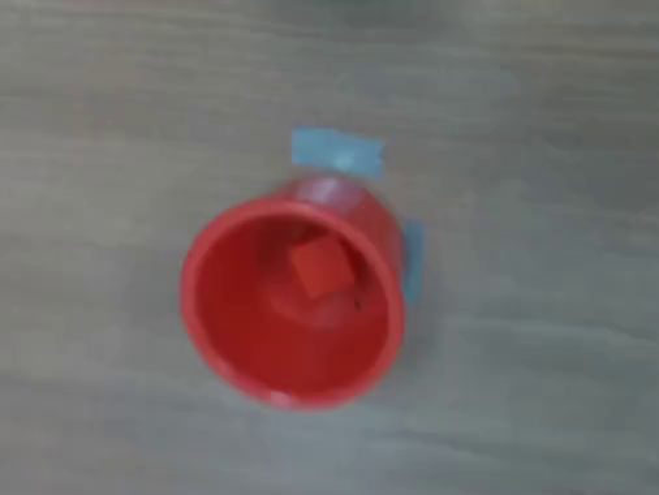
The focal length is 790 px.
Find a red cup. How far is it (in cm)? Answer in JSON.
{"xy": [288, 301], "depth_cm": 40.2}
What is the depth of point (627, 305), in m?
0.392
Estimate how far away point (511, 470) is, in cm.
43.8
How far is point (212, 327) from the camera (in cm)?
35.0
